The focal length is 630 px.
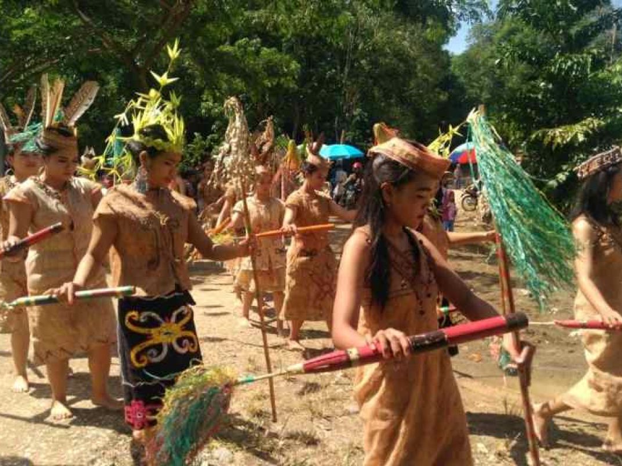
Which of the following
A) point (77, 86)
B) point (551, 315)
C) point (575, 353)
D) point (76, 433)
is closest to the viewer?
point (76, 433)

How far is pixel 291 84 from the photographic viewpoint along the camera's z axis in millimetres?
16385

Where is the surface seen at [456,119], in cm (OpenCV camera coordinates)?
(904, -703, 3899)

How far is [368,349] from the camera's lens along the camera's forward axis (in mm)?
2144

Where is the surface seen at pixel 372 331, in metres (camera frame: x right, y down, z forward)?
(0.26, 0.41, 2.66)

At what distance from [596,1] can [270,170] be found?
33.8ft

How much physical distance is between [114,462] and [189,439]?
1.48m

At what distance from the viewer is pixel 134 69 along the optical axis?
12.6 metres

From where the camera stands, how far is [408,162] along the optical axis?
2.52 metres

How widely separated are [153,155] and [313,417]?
242 cm

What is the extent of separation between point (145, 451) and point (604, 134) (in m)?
12.6

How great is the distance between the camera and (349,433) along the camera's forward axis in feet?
15.4

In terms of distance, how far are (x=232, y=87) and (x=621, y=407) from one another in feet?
39.5

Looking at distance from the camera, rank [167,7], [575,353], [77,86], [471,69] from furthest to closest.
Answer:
1. [471,69]
2. [77,86]
3. [167,7]
4. [575,353]

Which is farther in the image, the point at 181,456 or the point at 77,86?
the point at 77,86

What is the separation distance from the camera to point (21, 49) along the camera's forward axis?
45.6 feet

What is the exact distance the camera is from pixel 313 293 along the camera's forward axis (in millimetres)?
6371

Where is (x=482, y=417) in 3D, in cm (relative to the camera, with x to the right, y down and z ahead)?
(138, 148, 504)

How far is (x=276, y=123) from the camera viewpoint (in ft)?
81.0

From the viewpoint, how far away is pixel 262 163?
265 inches

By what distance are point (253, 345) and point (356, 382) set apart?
4348 mm

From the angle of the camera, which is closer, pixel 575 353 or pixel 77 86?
pixel 575 353

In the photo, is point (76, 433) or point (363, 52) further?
point (363, 52)
